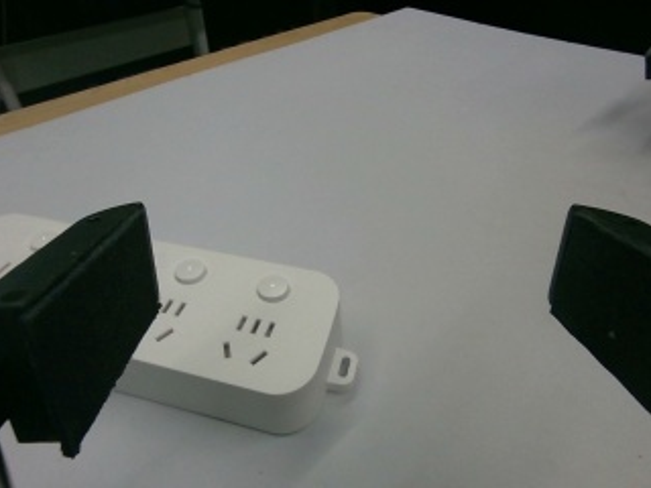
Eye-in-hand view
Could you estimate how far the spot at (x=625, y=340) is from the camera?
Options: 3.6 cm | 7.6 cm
7.6 cm
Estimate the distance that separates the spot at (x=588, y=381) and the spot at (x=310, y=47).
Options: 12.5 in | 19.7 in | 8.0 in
19.7 in
